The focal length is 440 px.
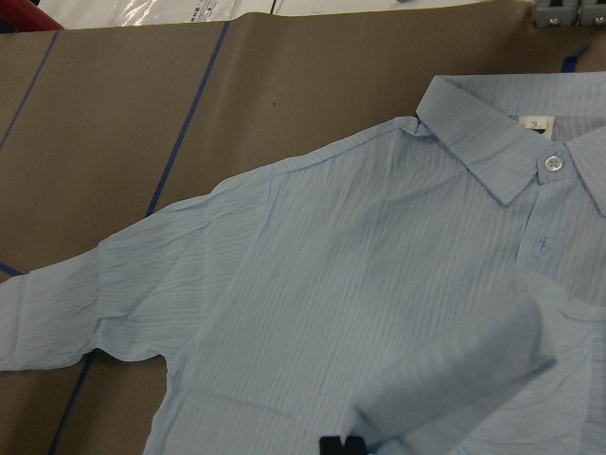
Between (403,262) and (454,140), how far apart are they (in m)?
0.113

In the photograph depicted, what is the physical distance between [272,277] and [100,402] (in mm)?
235

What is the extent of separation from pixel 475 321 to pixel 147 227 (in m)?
0.408

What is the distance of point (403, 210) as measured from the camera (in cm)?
37.9

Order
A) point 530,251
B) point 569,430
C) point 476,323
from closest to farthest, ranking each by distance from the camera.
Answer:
point 476,323
point 569,430
point 530,251

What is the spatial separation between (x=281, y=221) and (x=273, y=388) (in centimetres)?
15.5

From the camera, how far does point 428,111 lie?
39.1 centimetres

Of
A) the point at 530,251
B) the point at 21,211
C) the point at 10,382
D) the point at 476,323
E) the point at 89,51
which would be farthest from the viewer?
the point at 89,51

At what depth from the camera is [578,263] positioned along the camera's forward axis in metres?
0.309

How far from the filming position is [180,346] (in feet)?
1.436

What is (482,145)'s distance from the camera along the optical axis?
0.364 m

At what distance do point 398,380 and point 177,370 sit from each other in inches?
11.91

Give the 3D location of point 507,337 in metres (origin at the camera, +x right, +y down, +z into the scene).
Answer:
(0.092, 0.051, 0.198)

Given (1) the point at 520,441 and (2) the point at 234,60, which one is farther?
(2) the point at 234,60

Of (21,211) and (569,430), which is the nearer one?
(569,430)

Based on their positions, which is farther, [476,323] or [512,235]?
[512,235]

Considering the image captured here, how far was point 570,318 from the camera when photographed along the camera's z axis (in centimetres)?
29.8

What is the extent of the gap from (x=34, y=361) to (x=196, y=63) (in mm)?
418

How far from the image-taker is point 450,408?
7.57 inches

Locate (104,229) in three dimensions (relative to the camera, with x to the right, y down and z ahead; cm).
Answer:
(-24.9, 0.5, 54.6)

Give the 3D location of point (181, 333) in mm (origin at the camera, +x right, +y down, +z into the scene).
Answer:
(-124, 108, 443)

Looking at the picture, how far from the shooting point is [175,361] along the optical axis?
434 mm

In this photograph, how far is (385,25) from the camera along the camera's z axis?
1.481 ft
